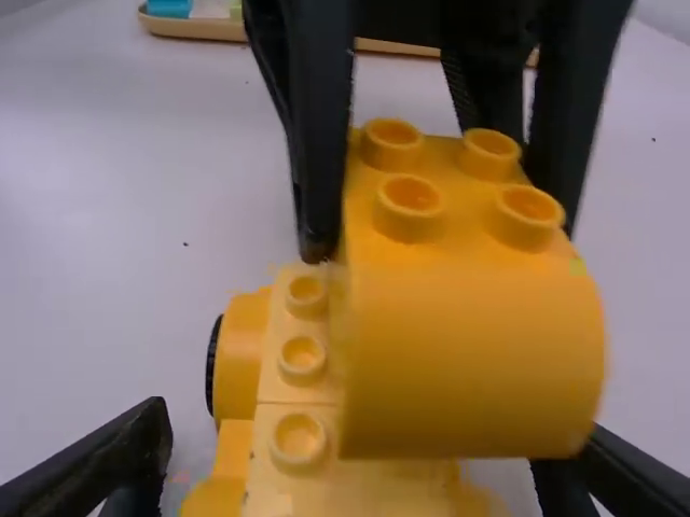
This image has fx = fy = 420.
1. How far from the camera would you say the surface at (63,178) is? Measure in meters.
0.19 m, roughly.
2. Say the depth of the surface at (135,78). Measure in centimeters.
Somewhere near 28 cm.
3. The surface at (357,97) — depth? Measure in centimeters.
I'd estimate 28 cm.
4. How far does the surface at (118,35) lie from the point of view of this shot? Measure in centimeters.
I'd say 34 cm.
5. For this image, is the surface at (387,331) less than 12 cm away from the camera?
Yes.
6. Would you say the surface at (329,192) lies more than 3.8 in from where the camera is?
No.
